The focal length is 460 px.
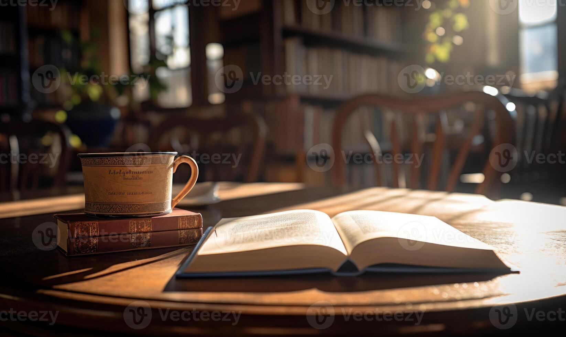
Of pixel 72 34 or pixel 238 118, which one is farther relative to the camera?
pixel 72 34

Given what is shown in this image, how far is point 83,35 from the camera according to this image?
5.27 m

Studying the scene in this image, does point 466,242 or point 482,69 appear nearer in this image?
point 466,242

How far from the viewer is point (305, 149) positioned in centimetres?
269

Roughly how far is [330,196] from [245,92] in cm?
196

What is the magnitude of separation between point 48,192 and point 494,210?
1.10 metres

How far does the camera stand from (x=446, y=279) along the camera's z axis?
14.5 inches

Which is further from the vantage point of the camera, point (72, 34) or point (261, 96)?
point (72, 34)

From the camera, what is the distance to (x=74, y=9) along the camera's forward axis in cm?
506

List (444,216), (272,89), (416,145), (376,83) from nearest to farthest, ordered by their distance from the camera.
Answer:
(444,216), (416,145), (272,89), (376,83)

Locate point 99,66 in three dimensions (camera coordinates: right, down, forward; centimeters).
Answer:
(-203, -113, 516)

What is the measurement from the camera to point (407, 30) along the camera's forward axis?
13.3 feet

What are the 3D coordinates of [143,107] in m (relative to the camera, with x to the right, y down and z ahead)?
(-1.21, -0.52, 4.02)

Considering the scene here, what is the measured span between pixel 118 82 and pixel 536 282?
3337 millimetres

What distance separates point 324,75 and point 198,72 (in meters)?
0.87

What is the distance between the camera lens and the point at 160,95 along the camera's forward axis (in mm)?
5043

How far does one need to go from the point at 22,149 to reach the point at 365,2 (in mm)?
2548

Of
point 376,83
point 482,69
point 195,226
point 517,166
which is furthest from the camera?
point 482,69

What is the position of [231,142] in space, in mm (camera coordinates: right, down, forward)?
(-329, -165, 2988)

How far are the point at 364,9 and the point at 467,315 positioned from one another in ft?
11.3

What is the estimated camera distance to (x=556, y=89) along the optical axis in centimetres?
218

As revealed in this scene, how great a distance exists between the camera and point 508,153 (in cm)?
103

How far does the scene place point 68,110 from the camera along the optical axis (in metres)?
2.62
